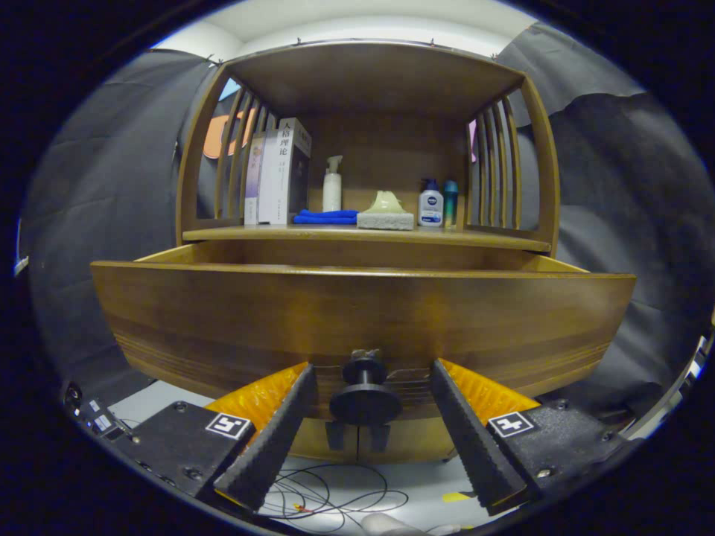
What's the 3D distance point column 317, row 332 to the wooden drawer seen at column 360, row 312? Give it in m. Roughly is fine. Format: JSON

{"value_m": 0.03}

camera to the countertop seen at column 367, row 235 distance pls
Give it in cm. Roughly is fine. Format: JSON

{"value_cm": 28}

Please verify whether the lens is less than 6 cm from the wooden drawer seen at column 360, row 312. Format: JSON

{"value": false}

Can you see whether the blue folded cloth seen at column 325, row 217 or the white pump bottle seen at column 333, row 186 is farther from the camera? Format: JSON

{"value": "white pump bottle"}

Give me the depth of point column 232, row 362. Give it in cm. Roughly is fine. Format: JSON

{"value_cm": 15}

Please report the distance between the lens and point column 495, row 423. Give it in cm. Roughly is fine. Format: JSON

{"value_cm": 6}

